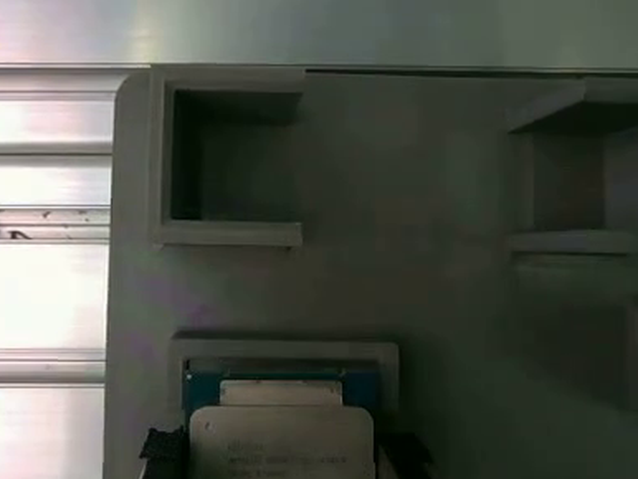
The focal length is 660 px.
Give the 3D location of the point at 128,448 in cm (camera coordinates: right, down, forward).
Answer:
(-5.1, 5.6, 17.2)

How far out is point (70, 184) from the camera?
177 millimetres

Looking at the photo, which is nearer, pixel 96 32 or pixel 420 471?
pixel 420 471

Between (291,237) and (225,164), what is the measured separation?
0.149ft

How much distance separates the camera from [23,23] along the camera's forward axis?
0.569ft

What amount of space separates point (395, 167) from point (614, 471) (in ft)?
0.337

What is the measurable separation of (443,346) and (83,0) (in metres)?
0.139

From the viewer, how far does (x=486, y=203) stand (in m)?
0.185

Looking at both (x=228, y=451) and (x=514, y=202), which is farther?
(x=514, y=202)

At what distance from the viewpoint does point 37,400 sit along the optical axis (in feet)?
0.575

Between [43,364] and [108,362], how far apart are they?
0.020 meters

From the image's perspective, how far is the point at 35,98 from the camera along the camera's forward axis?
175 mm

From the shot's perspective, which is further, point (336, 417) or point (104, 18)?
point (104, 18)

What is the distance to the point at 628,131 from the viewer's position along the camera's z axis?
6.96 inches

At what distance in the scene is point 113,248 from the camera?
17.3 centimetres

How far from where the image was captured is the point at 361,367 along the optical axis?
165mm

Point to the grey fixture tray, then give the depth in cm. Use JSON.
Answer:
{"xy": [458, 298], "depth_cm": 18.4}

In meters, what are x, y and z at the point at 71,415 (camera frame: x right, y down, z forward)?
(-0.068, 0.049, 0.176)
